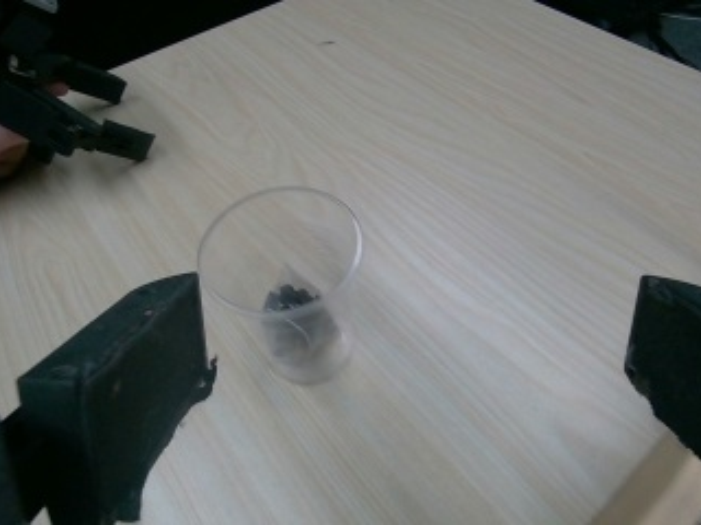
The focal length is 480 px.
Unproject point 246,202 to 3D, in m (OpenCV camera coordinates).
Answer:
(-0.048, -0.028, 0.226)

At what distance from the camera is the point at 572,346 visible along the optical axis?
0.864 feet

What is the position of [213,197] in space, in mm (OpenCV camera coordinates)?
(-101, -48, 356)

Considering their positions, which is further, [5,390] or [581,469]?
[5,390]

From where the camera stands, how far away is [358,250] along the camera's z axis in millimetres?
210

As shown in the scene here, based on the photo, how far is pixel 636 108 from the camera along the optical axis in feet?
1.26

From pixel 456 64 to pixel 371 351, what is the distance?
0.30 m

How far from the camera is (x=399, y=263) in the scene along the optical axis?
0.31m

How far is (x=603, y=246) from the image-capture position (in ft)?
0.99

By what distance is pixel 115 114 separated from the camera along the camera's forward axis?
1.410ft

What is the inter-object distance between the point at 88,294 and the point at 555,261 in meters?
0.30

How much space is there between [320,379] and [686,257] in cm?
24.3

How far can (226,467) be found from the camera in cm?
24.1

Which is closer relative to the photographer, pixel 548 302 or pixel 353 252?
pixel 353 252

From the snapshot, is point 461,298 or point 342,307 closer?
point 342,307

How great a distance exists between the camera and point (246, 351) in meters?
0.28

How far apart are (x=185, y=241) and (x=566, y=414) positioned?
261 mm

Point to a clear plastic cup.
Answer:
[283,287]
